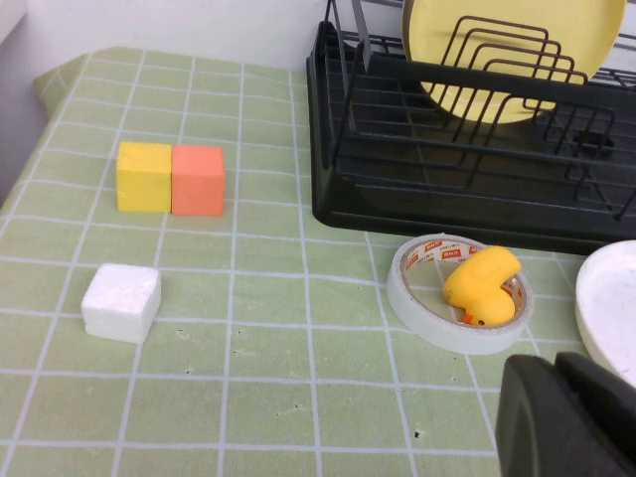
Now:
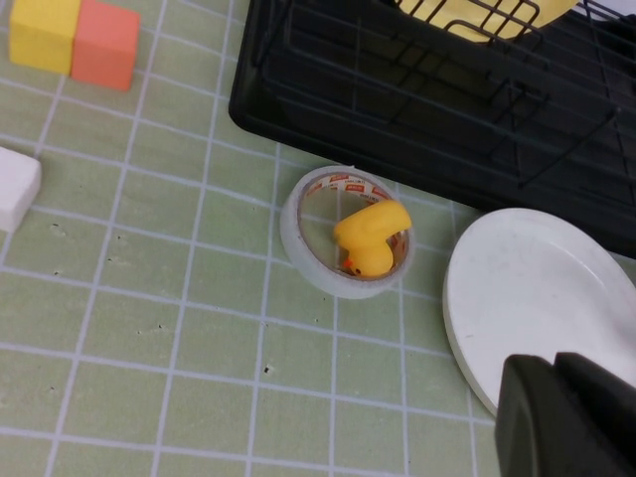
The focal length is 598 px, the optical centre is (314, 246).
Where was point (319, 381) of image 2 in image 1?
[476, 438]
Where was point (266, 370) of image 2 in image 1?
[417, 435]
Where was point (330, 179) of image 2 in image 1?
[425, 248]
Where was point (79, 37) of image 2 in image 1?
[175, 172]
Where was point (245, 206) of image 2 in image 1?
[350, 287]
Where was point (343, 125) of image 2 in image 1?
[423, 199]
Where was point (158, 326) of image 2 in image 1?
[294, 406]
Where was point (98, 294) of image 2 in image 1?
[231, 385]
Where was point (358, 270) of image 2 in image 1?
[481, 321]
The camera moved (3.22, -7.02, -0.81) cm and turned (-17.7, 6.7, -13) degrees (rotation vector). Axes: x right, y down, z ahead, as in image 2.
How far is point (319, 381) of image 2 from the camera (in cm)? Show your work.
In image 1: (476, 438)
Lens distortion: small
With the camera's turn undone = (476, 438) rotated by (17.7, -6.7, 13) degrees = (373, 268)
Parallax in y = 268 - 381 = -113 px
Pixels from centre = 268 - 246 = 22 px
Depth = (focal length * move down - pixels from centre * move ahead) / parallax = (598 * (-7.02) - 22 * (-0.81)) / (-113) = (-4197.96 - (-17.82)) / (-113) = -4180.14 / (-113) = 37.0 cm
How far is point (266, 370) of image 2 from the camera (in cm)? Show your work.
In image 1: (417, 435)
Lens distortion: small
With the camera's turn undone = (417, 435) rotated by (17.7, -6.7, 13) degrees = (321, 254)
Parallax in y = 254 - 370 = -116 px
Pixels from centre = 254 - 246 = 8 px
Depth = (focal length * move down - pixels from centre * move ahead) / parallax = (598 * (-7.02) - 8 * (-0.81)) / (-116) = (-4197.96 - (-6.48)) / (-116) = -4191.48 / (-116) = 36.1 cm
